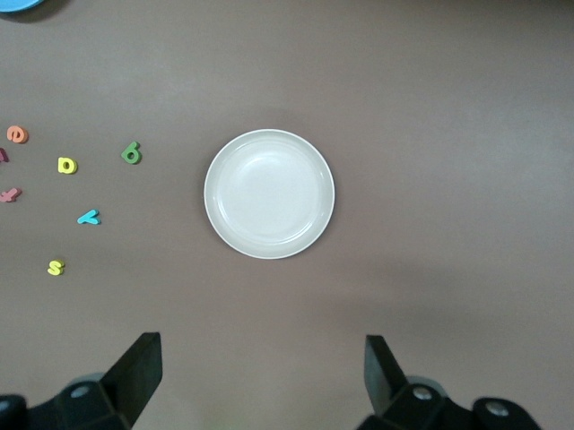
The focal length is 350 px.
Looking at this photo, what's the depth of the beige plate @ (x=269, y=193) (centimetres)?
55 centimetres
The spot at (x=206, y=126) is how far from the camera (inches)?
21 inches
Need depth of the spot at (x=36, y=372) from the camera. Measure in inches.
24 inches
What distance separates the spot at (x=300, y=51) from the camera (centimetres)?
52 centimetres
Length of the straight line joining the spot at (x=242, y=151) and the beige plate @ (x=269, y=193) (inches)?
3 inches
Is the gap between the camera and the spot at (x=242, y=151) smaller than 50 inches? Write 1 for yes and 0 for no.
1
